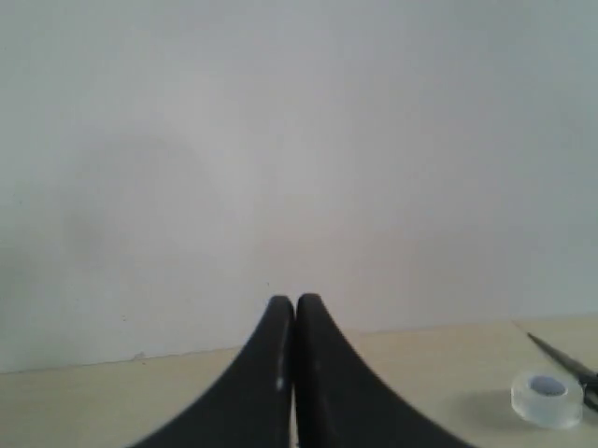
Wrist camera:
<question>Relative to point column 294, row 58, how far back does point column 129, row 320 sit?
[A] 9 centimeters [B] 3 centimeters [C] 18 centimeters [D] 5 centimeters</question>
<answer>[A]</answer>
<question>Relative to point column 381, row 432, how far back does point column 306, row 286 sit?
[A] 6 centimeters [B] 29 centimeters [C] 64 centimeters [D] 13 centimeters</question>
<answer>[C]</answer>
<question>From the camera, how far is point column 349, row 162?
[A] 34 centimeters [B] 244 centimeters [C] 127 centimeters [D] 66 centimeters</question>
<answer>[D]</answer>
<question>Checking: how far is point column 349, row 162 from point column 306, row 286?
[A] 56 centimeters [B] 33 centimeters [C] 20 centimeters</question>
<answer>[C]</answer>
